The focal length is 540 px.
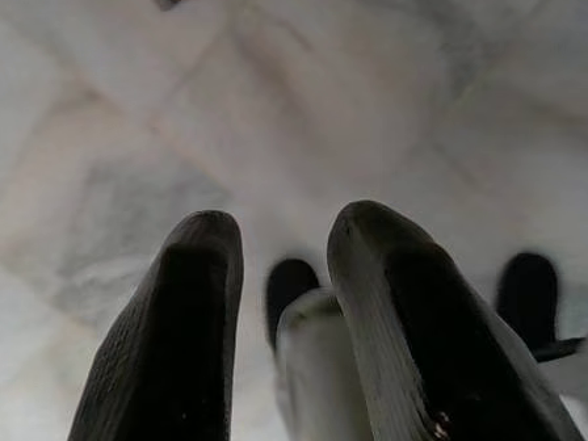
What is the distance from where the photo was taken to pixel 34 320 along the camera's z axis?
67.0 centimetres

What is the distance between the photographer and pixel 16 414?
0.67 meters

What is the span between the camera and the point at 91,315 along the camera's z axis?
671mm

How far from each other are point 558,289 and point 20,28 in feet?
2.51

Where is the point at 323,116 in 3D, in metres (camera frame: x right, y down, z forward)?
(0.037, -0.132, 0.676)

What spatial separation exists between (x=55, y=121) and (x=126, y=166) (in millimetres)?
113

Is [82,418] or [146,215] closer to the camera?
[82,418]

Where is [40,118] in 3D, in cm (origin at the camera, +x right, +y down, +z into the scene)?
(-33.2, -13.3, 66.8)

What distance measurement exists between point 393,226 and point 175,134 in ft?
2.03

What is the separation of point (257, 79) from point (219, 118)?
0.07 meters

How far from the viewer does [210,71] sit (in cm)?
67.1

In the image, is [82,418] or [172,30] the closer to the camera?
[82,418]

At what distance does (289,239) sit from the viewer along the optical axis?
67.6 centimetres

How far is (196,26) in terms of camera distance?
675 millimetres

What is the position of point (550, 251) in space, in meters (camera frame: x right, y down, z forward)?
(0.319, 0.037, 0.699)

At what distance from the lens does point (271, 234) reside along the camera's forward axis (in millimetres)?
675

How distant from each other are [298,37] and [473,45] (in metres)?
0.23

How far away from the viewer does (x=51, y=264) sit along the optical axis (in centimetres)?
66.8

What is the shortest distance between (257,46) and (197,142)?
0.477ft

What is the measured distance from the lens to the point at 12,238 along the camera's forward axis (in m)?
0.67

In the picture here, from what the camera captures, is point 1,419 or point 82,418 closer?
point 82,418
